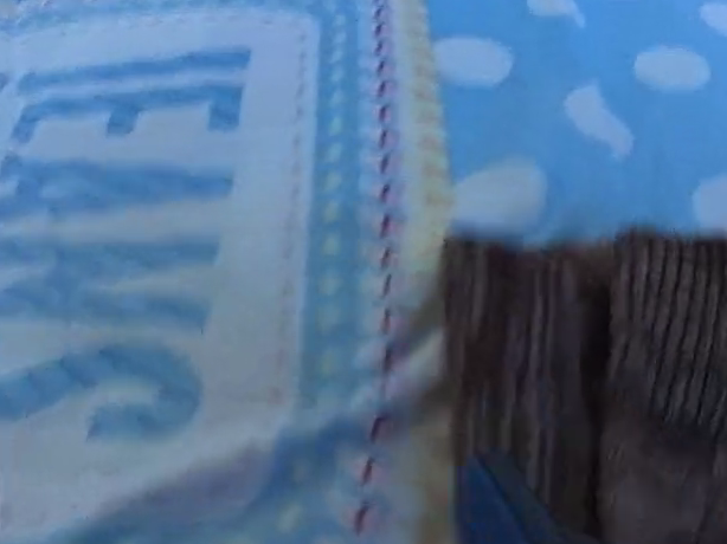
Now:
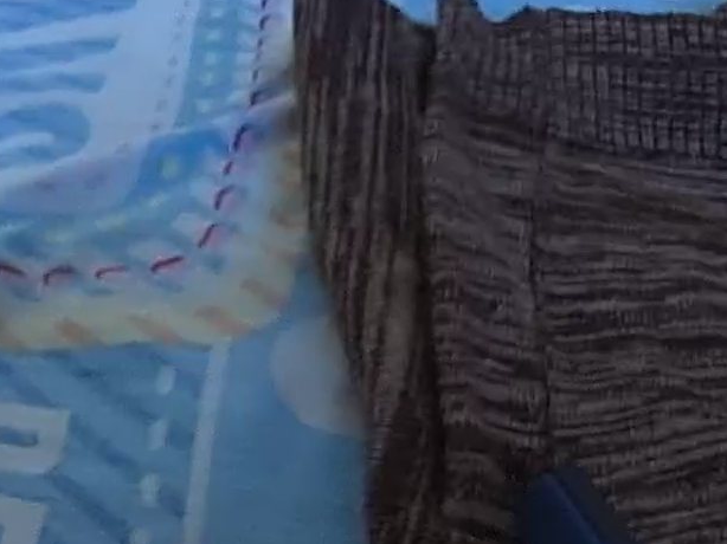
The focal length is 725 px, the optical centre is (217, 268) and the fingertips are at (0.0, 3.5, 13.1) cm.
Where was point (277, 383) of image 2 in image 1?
out of view
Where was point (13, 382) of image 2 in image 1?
out of view
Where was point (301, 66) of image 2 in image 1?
[455, 366]
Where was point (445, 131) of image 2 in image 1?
[626, 464]
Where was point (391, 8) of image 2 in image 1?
[554, 274]
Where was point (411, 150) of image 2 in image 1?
[586, 493]
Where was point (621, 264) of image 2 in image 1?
out of view
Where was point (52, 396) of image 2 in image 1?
out of view
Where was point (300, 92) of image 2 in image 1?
[454, 401]
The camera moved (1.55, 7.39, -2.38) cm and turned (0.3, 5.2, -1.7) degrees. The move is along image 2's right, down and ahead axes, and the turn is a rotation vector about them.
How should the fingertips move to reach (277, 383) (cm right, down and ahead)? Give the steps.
Same point in image 1: out of view, so can't triangulate
Depth ~ 14.1 cm
Right of the camera = (x - centre x) * depth / focal length = (277 - 217) * 14.1 / 725 = 1.2 cm
Down from the camera = (y - centre y) * depth / focal length = (383 - 268) * 14.1 / 725 = 2.2 cm
From the fingertips = (right, down, depth) - fingertips = (1.2, 2.2, 14.1) - (0.0, 3.5, 13.1) = (1.2, -1.3, 1.0) cm
Is that point where the fingertips would close? maybe
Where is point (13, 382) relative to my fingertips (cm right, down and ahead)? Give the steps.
Same point in image 1: out of view, so can't triangulate
Depth ~ 15.0 cm
Right of the camera ~ -4.4 cm
Down from the camera ~ 2.4 cm
From the fingertips = (right, down, depth) - fingertips = (-4.4, 2.4, 15.0) - (0.0, 3.5, 13.1) = (-4.4, -1.1, 1.9) cm
Is that point where the fingertips would close? no
